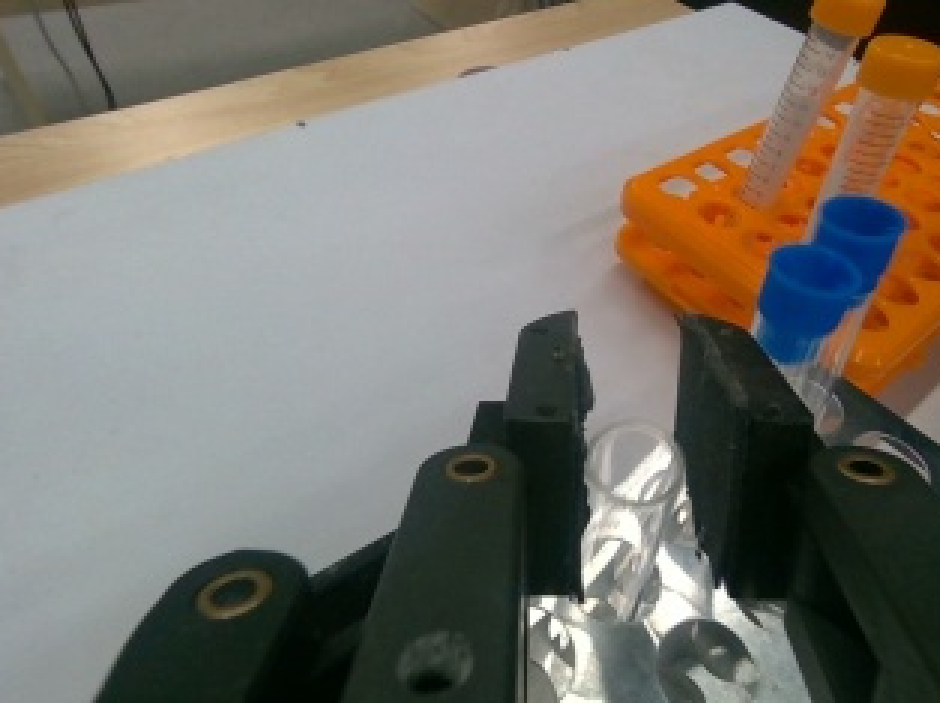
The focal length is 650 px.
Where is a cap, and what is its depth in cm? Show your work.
Pixel: (905, 61)
Edges: (863, 56), (938, 77)
Span in the image = sqrt((938 - 863)**2 + (77 - 56)**2) = 78 px
True span ~ 2.0 cm
Distance from the camera = focal length * true span / span in the image = 650 * 2.0 / 78 = 16.7 cm
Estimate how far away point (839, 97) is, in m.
0.340
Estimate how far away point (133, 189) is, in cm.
30.3
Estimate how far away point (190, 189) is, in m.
0.307
